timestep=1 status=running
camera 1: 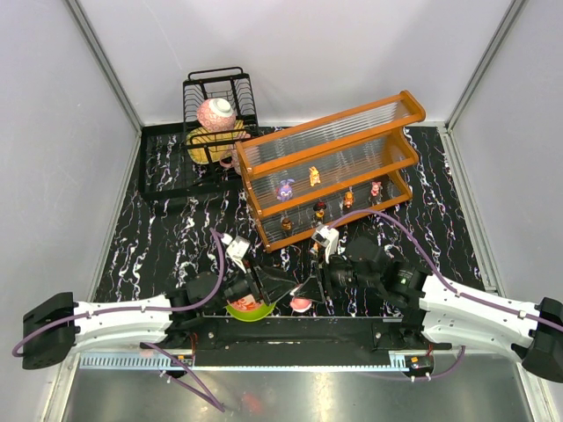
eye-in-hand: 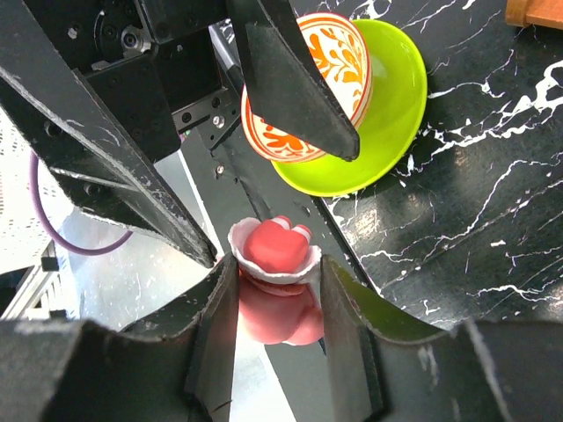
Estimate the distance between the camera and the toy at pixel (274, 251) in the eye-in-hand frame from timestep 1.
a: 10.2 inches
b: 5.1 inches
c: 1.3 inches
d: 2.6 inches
b
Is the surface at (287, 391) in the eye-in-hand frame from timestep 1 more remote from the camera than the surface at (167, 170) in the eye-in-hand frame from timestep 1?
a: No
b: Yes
a
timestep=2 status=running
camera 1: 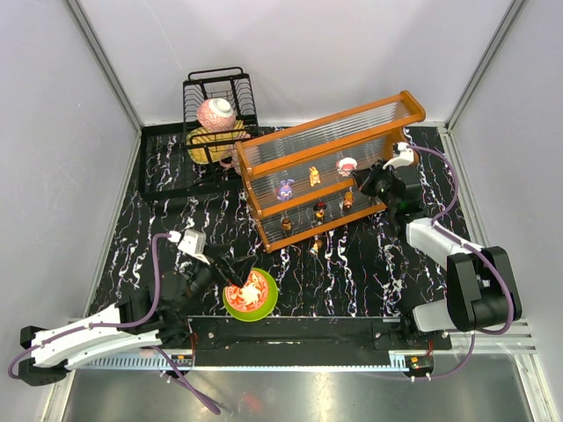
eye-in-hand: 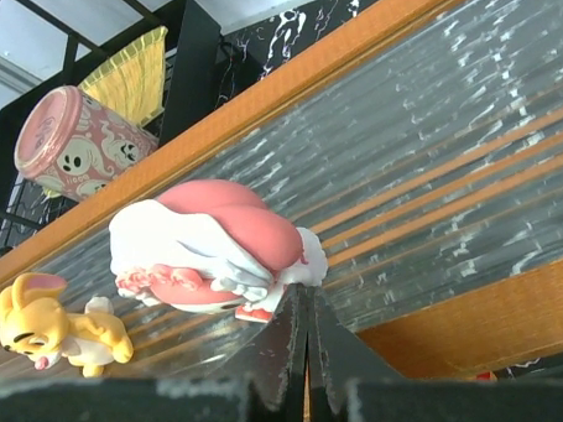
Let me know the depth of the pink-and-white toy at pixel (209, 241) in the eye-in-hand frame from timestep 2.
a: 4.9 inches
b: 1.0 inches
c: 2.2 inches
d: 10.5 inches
a
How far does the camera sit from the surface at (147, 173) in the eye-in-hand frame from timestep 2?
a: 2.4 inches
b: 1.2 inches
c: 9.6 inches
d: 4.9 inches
c
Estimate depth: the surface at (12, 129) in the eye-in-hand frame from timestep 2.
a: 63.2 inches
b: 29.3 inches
b
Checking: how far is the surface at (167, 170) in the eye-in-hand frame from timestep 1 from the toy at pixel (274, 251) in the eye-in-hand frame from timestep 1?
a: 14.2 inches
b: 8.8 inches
a
